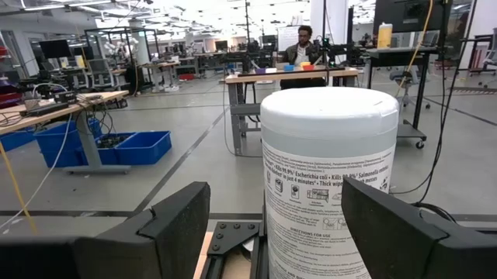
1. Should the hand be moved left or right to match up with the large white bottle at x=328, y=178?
I'm going with right.
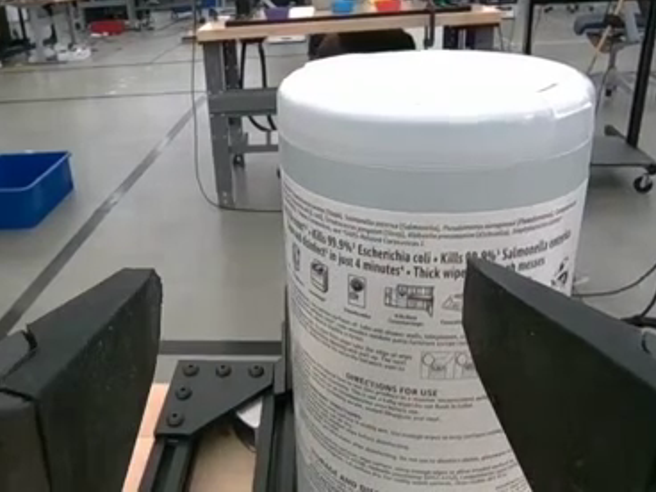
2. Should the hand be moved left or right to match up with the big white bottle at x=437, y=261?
I'm going with right.
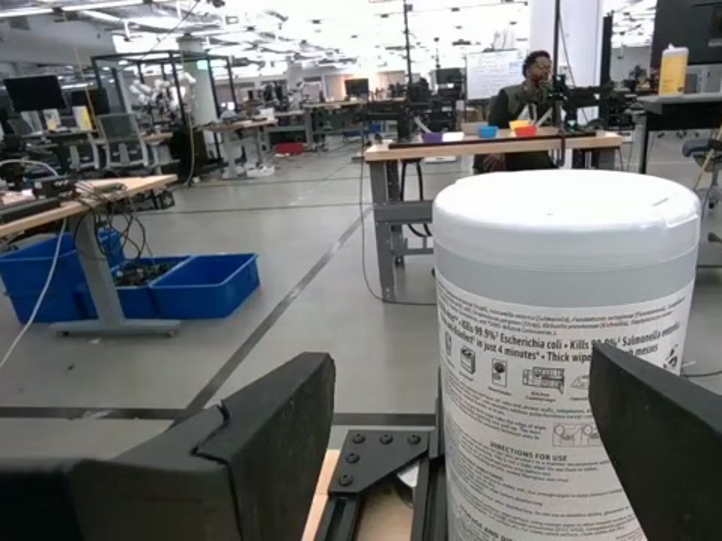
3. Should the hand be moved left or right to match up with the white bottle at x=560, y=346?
I'm going with right.
